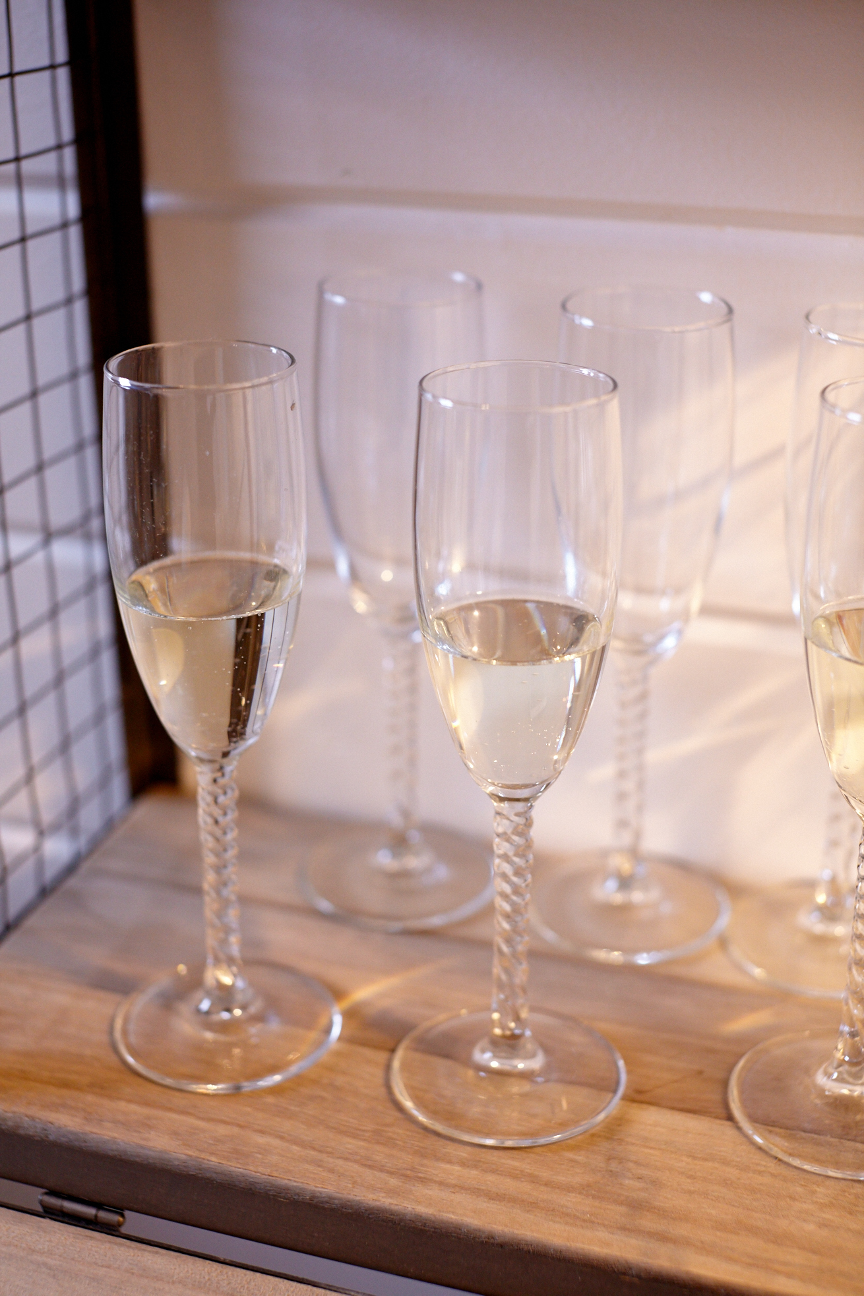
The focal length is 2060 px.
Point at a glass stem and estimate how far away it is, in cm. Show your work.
Position in the image: (510, 945)
Edge pixels: (508, 1069), (512, 802)
Apparent span = √((512 − 508)² + (1069 − 802)²) = 267 px
Actual span ≈ 7.4 cm
Distance = focal length × actual span ÷ apparent span = 2060 × 7.4 ÷ 267 = 57.1 cm
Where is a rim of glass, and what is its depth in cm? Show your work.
Position in the image: (516, 407)
Edge pixels: (421, 386), (615, 389)
Apparent span = √((615 − 421)² + (389 − 386)²) = 194 px
Actual span ≈ 4.8 cm
Distance = focal length × actual span ÷ apparent span = 2060 × 4.8 ÷ 194 = 51.0 cm
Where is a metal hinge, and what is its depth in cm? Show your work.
Position in the image: (80, 1211)
Edge pixels: (39, 1202), (124, 1222)
Apparent span = √((124 − 39)² + (1222 − 1202)²) = 87 px
Actual span ≈ 2.4 cm
Distance = focal length × actual span ÷ apparent span = 2060 × 2.4 ÷ 87 = 56.8 cm
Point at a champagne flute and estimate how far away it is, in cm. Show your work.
Position in the image: (514, 704)
Edge pixels: (508, 1144), (514, 360)
Apparent span = √((514 − 508)² + (1144 − 360)²) = 784 px
Actual span ≈ 19.9 cm
Distance = focal length × actual span ÷ apparent span = 2060 × 19.9 ÷ 784 = 52.3 cm
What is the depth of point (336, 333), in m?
0.617
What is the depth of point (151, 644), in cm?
54.3
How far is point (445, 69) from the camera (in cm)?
62.0
